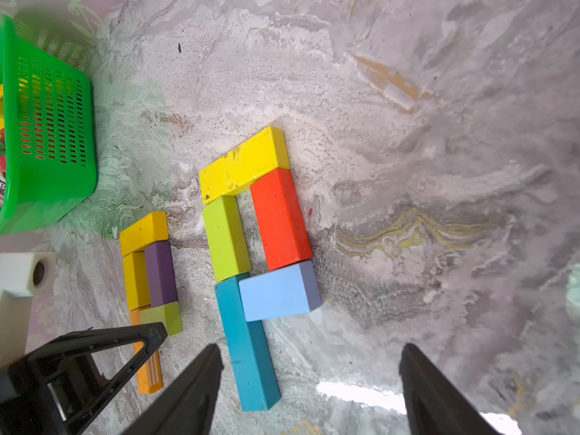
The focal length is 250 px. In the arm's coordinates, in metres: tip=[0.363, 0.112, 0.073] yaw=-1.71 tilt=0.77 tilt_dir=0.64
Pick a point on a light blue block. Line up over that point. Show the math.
Light blue block: pixel (279, 290)
Where the gripper would land: (369, 315)
Offset right in the picture ≈ -0.057 m
Offset up in the picture ≈ 0.009 m
Picture right, in the arm's axes = (cos(yaw), sin(yaw)) = (cos(-1.71), sin(-1.71)) = (-0.139, -0.990)
Picture up, in the arm's axes = (-sin(yaw), cos(yaw)) = (0.990, -0.139)
Move = offset right × picture right + offset up × picture up = -0.057 × (-0.139, -0.990) + 0.009 × (0.990, -0.139) = (0.017, 0.055) m
Target = tip + move = (0.363, 0.112) + (0.017, 0.055) = (0.380, 0.167) m
Length of the move = √(0.017² + 0.055²) = 0.058 m
Lined up before moving (within 0.02 m)? 0.058 ≥ 0.02, so no
